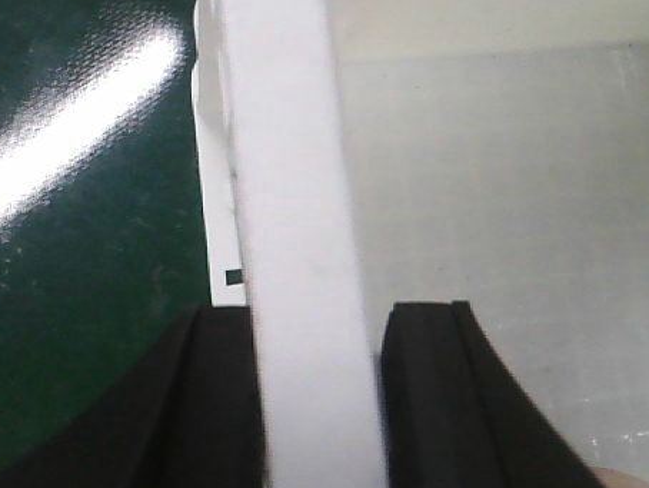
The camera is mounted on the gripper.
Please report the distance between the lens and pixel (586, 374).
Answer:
Maybe 33.3 cm.
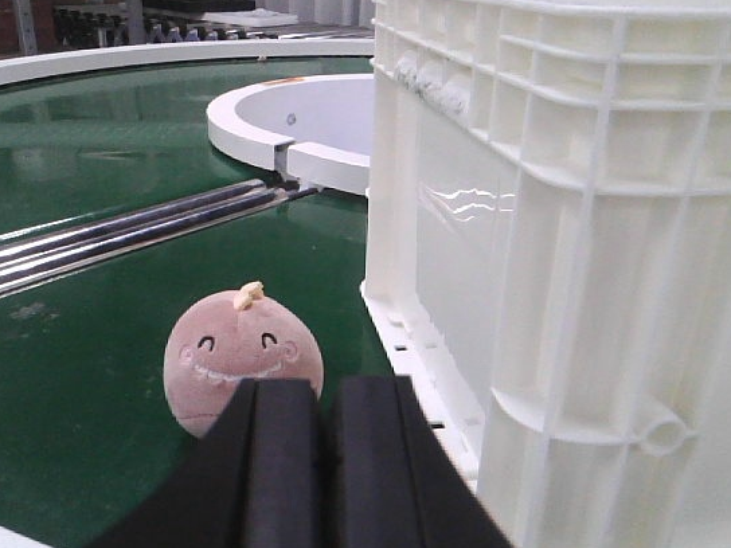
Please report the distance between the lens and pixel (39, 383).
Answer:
Maybe 39.5 cm.
